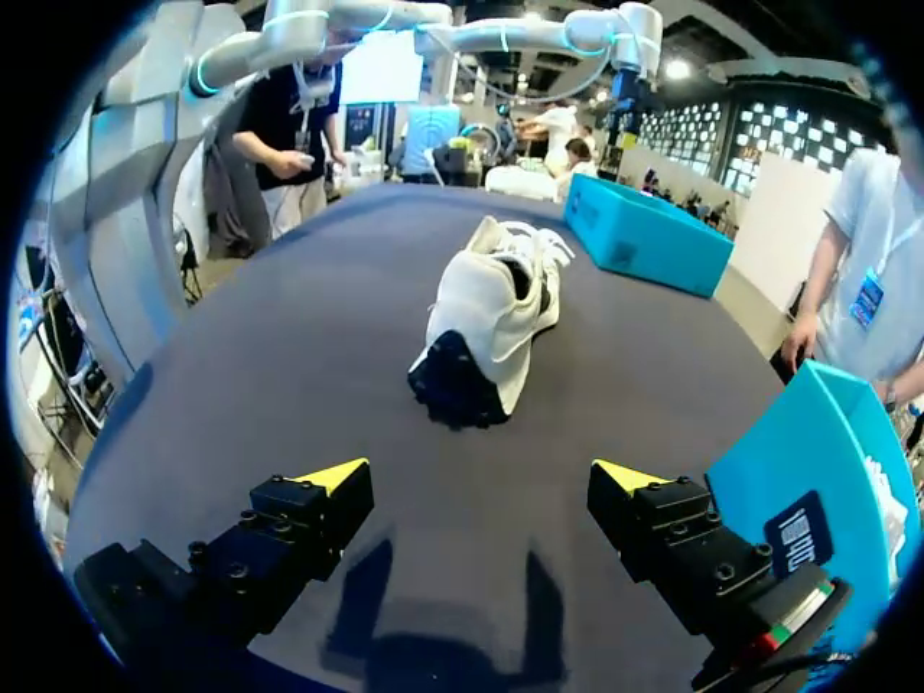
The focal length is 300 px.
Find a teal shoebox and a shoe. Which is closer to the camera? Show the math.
Teal shoebox: at (633, 234), depth: about 46.4 cm
Shoe: at (498, 289), depth: about 18.7 cm
Depths: 18.7 < 46.4
Answer: shoe
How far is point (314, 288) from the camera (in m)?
0.35
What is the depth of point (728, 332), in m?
0.43
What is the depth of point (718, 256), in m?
0.46
